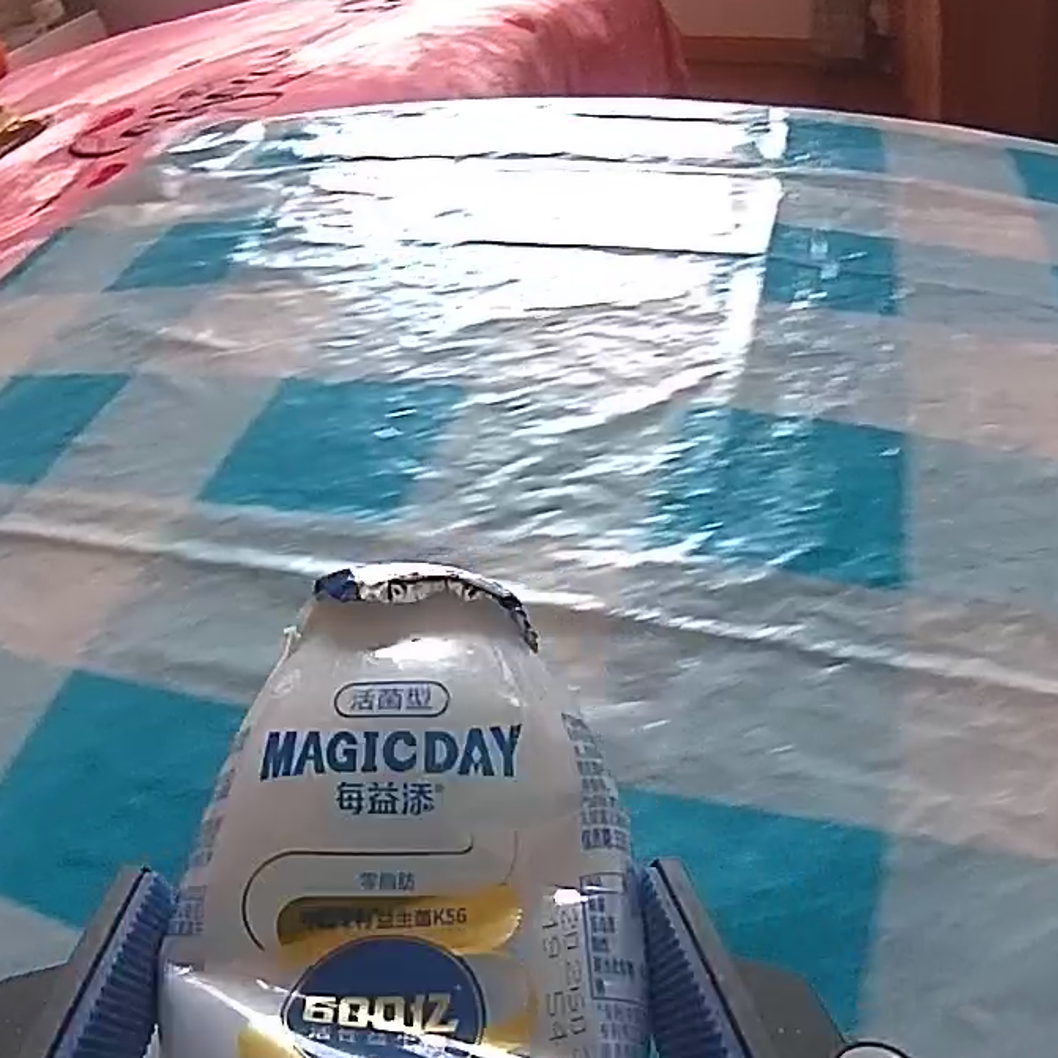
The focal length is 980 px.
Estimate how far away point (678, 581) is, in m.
0.19
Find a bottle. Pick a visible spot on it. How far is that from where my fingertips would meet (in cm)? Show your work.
Where the fingertips would meet: pixel (420, 909), depth: about 12.9 cm
Bottle: pixel (399, 987), depth: about 10.2 cm
Forward = object depth - fingertip depth = 10.2 - 12.9 = -2.7 cm
Right of the fingertips: about -0.3 cm
Down from the fingertips: about 0.1 cm
Total distance = sqrt(forward^2 + right^2 + down^2) = sqrt((-2.7)^2 + (-0.3)^2 + 0.1^2) = 2.7 cm
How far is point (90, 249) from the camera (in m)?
0.38
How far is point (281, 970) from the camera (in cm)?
10.4
